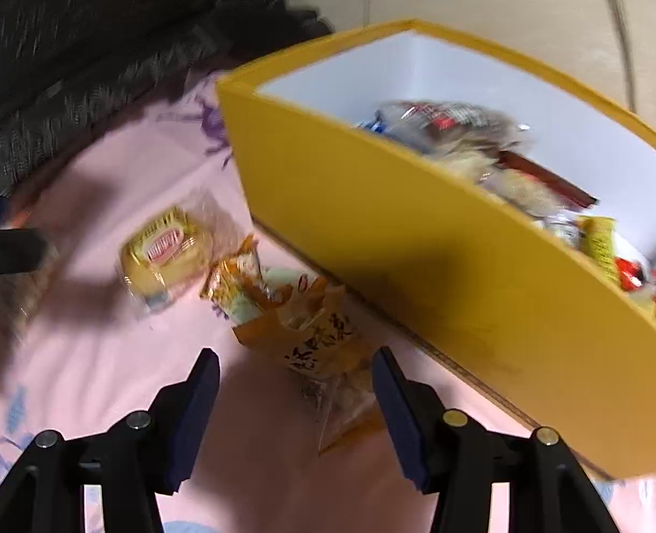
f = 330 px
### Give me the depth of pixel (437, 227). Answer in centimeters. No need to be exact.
11 centimeters.

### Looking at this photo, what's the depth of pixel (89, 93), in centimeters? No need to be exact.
27 centimeters.

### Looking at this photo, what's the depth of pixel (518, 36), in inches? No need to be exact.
9 inches.

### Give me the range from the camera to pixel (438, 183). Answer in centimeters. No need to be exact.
10 centimeters.

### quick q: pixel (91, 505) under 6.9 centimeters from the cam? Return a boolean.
False

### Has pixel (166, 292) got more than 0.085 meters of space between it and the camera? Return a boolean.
True

